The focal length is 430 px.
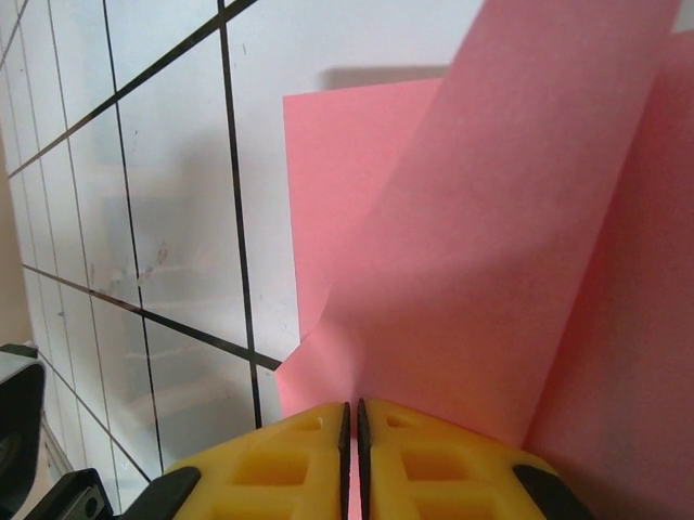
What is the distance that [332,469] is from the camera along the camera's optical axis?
2.46 inches

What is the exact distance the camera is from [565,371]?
0.213ft

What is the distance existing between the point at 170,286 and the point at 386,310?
11.9cm

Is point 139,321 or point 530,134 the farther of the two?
point 139,321

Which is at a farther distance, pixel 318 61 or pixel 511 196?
pixel 318 61

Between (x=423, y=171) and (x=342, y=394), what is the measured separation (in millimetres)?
55

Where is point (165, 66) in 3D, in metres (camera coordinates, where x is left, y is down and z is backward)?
(0.065, -0.071, -0.152)

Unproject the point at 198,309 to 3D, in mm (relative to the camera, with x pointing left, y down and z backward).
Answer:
(55, 17, -158)

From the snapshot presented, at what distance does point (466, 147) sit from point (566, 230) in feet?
0.067

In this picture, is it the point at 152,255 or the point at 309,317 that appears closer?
the point at 309,317

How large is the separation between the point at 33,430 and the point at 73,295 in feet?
0.775

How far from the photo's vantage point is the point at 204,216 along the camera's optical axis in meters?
0.145

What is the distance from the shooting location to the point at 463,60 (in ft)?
0.226

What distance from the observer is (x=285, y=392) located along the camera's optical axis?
11.7 cm

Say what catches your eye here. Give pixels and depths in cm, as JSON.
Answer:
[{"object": "paper", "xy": [488, 249], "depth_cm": 7.0}]

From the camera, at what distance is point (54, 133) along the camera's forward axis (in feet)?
0.950

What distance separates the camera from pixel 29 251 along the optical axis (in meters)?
0.441

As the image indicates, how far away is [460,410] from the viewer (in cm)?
7.7
